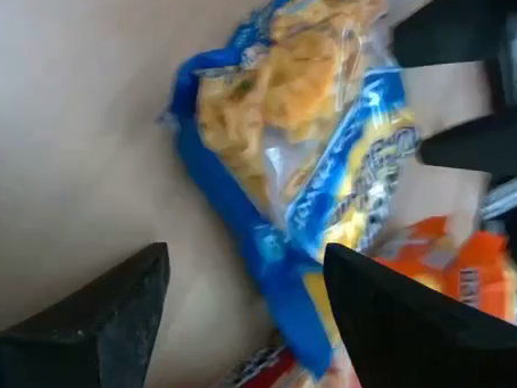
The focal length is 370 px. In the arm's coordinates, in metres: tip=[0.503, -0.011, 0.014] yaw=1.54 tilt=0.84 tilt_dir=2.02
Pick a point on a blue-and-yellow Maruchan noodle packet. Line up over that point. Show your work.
Blue-and-yellow Maruchan noodle packet: at (298, 179)
Spot straight below the gripper: (242, 256)
Error right in the image ≈ 0.010 m
Error up in the image ≈ 0.023 m
Image right, in the arm's axes = (cos(yaw), sin(yaw)) = (cos(1.54), sin(1.54)) = (0.031, 1.000)
Image up, in the arm's axes = (-sin(yaw), cos(yaw)) = (-1.000, 0.031)
Move = error right × image right + error up × image up = 0.010 × (0.031, 1.000) + 0.023 × (-1.000, 0.031) = (-0.023, 0.011) m
New position = tip + move = (0.503, -0.011) + (-0.023, 0.011) = (0.480, 0.000) m
Distance to move = √((-0.023)² + 0.011²) = 0.025 m
Lined up already (within 0.02 m)? 0.025 ≥ 0.02, so no
